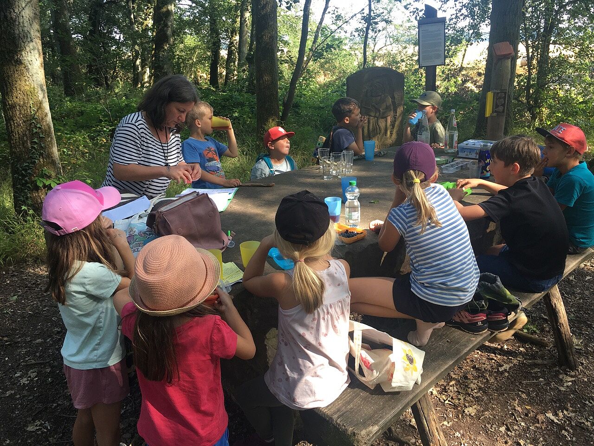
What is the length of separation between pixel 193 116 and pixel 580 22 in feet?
30.5

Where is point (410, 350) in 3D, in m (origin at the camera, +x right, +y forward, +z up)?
(0.52, 1.88, -0.58)

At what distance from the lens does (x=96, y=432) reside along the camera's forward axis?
2.06 meters

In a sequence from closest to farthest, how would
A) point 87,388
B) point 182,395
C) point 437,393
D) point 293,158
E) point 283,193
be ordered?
point 182,395, point 87,388, point 437,393, point 283,193, point 293,158

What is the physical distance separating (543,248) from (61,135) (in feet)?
26.7

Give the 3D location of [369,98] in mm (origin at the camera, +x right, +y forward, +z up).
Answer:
(1105, 6309, 1908)

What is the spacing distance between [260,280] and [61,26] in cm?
1397

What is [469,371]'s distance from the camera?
9.51 feet

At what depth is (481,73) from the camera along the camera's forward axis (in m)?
12.5

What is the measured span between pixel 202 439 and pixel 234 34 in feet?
60.8

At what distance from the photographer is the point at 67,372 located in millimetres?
1859

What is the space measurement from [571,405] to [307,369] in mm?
1947

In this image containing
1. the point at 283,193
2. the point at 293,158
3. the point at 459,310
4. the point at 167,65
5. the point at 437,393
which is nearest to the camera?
the point at 459,310

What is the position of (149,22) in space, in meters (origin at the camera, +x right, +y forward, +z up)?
(-6.21, 17.36, 8.46)

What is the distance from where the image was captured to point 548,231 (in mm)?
2424

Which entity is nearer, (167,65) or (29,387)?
(29,387)

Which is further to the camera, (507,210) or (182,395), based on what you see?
(507,210)

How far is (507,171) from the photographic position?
101 inches

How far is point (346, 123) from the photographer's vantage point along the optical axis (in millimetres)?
4512

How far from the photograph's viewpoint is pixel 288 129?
9344mm

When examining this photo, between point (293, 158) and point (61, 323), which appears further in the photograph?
point (293, 158)

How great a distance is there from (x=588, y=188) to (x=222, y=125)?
2.90 metres

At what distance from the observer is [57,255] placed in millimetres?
1731
